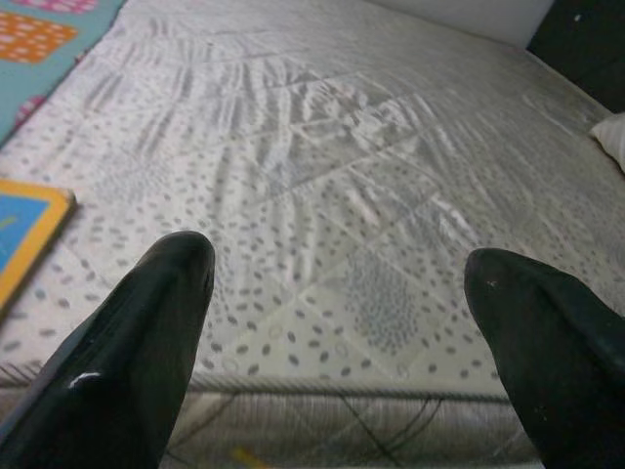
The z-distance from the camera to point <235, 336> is 27.1 centimeters.
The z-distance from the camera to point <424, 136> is 60.7 centimeters.
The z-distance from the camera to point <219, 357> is 25.7 centimeters.
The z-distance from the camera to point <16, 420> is 5.2 centimeters.
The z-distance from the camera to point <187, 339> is 8.2 centimeters.
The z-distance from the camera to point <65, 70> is 45.8 centimeters.
